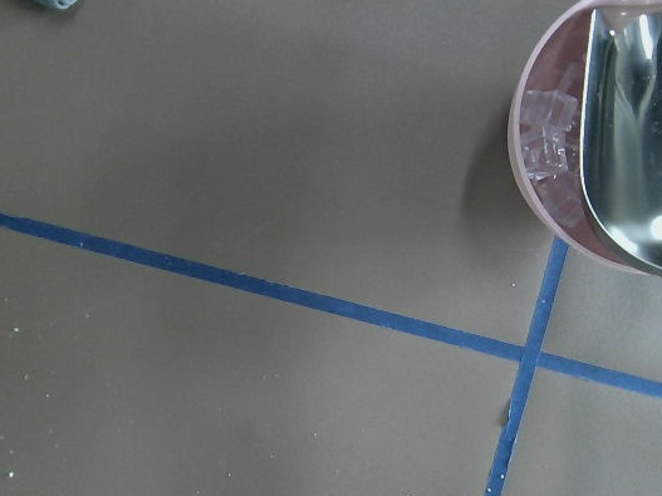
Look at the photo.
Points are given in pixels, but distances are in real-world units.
Pixel x=231, y=492 and pixel x=211, y=472 sit about 1.8 cm from each other.
The image puts pixel x=308, y=113 at a depth of 35.8 cm.
Judging by eye, pixel x=211, y=472 is 36.8 cm from the camera.
The distance from the camera to pixel x=196, y=343 is 36.5 cm.
The distance of pixel x=475, y=183 from pixel x=103, y=294 is about 24.0 cm.
